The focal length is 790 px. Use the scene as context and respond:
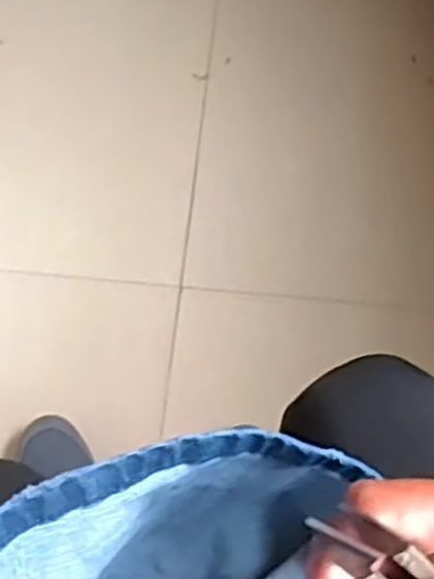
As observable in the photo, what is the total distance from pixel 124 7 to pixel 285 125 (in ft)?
1.256

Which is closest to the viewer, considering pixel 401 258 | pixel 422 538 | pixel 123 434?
pixel 422 538

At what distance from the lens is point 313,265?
1135 millimetres

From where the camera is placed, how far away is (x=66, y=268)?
3.689 ft

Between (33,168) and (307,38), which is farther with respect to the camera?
(307,38)

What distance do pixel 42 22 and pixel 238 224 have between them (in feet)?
1.765

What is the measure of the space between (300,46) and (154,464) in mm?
1178

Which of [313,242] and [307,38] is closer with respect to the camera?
[313,242]

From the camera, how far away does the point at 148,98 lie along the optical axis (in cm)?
127.6

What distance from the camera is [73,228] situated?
1.153 metres

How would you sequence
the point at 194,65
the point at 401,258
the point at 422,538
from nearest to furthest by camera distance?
1. the point at 422,538
2. the point at 401,258
3. the point at 194,65

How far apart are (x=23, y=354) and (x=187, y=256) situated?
0.261 metres

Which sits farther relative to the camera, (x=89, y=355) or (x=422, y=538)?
(x=89, y=355)

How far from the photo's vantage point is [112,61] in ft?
4.318

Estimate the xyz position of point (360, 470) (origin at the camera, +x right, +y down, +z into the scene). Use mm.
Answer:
(65, 82, 362)

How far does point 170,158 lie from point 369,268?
34.8 centimetres

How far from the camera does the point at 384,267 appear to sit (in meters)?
1.135

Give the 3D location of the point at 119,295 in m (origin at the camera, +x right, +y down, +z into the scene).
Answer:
(-0.136, 0.007, 1.108)

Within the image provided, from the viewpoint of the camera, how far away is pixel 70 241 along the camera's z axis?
3.746 feet

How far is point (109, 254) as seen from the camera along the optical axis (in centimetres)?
113.2

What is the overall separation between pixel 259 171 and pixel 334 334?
11.06 inches

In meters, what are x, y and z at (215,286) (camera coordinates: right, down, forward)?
(-0.001, -0.004, 1.105)

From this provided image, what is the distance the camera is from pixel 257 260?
1128 mm
